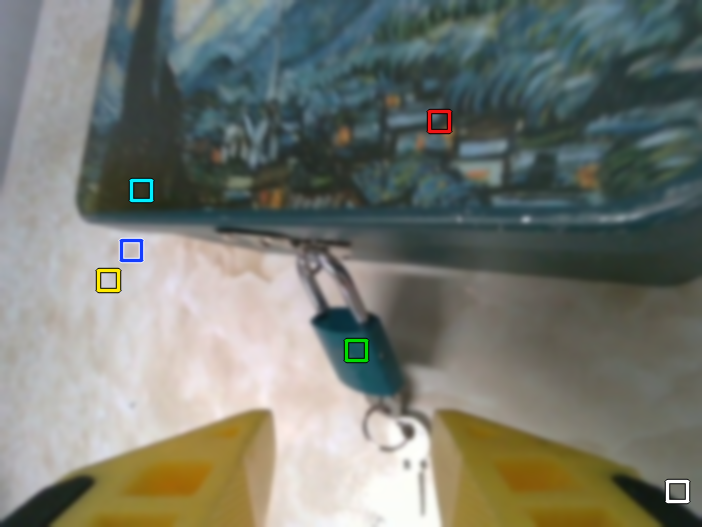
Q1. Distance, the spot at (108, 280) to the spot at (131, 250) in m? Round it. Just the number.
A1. 0.04

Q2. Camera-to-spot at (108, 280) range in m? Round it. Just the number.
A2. 0.30

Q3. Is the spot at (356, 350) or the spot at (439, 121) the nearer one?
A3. spot at (439, 121)

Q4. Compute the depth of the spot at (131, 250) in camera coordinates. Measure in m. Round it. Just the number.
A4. 0.28

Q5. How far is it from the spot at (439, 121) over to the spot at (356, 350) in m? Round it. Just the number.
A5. 0.08

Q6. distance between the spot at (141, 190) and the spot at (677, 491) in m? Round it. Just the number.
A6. 0.15

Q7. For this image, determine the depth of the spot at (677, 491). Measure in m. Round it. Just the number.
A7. 0.10

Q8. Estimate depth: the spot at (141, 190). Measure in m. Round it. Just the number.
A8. 0.11

